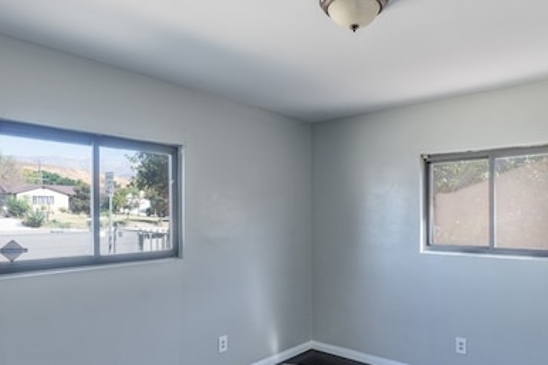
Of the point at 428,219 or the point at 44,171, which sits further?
the point at 428,219

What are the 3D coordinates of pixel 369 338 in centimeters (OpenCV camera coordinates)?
(95, 155, 376)

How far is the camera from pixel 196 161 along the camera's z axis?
3413mm

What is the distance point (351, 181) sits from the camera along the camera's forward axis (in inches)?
160

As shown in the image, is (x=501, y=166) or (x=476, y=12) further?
(x=501, y=166)

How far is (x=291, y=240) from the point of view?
13.8ft

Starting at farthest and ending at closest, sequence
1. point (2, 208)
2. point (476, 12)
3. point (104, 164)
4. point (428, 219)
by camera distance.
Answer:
point (428, 219)
point (104, 164)
point (2, 208)
point (476, 12)

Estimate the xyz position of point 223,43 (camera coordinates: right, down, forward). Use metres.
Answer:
(-0.28, -0.80, 2.55)

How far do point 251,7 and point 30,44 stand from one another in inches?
55.2

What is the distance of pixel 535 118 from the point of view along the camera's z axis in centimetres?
289

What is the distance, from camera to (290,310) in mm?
4083

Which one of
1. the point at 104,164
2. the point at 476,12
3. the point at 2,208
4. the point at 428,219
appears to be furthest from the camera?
the point at 428,219

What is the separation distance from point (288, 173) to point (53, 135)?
214 centimetres

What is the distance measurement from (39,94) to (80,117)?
241 mm

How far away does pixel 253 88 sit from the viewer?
3.38 meters

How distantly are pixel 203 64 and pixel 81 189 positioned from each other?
115 cm

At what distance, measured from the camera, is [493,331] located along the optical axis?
2.94m

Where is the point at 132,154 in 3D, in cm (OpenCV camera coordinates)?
(-100, -19, 312)

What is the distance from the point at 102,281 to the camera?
278 centimetres

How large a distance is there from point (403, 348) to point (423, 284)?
65 centimetres

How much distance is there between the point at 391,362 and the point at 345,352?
537 mm

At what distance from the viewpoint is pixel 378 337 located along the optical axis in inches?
145

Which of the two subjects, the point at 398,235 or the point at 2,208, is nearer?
the point at 2,208
